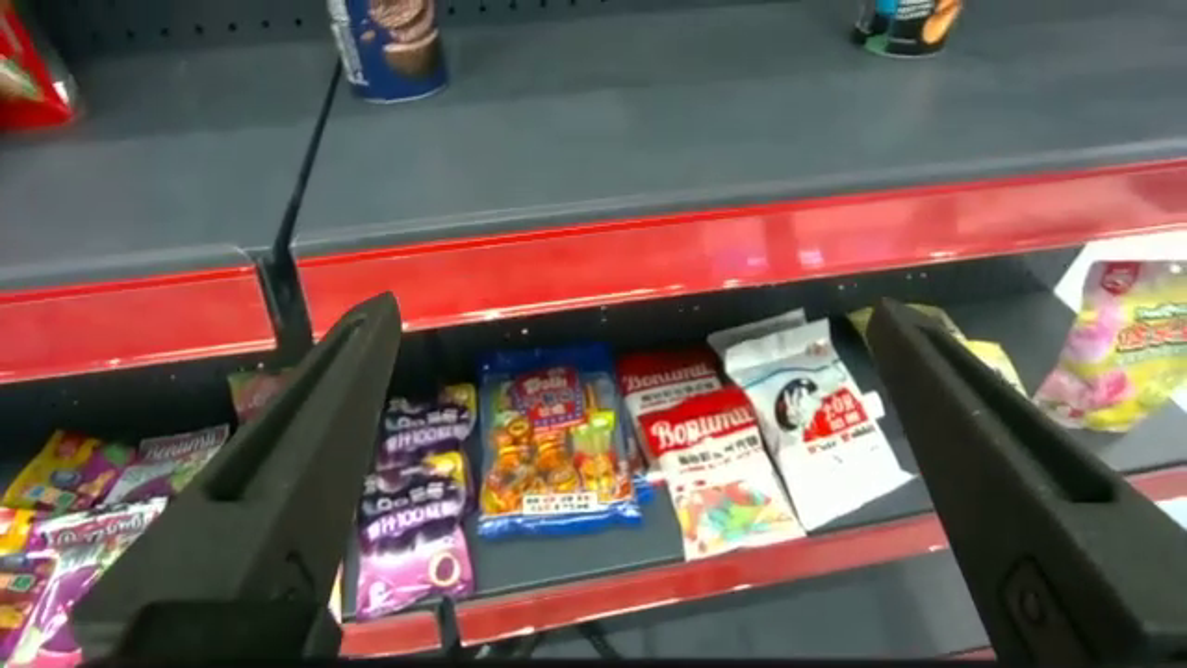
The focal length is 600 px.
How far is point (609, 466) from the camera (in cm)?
63.1
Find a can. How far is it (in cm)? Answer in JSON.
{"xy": [384, 28], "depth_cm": 35.5}
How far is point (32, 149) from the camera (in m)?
0.362
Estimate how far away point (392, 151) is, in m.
0.339
